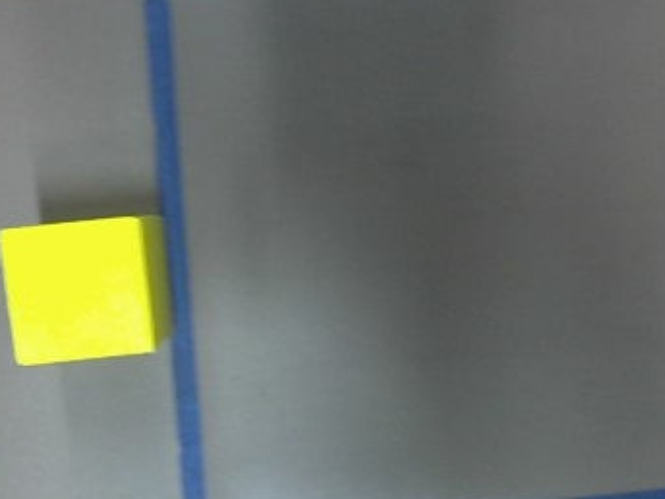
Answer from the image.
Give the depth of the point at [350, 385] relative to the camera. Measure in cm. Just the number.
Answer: 38.0
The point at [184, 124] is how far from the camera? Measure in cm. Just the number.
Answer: 37.2
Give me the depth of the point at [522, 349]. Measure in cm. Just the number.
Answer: 38.3
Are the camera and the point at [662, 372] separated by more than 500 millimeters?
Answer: Nope.
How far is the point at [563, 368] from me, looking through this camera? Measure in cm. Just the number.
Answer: 38.4
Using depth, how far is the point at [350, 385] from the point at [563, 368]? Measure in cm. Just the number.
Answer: 9.3
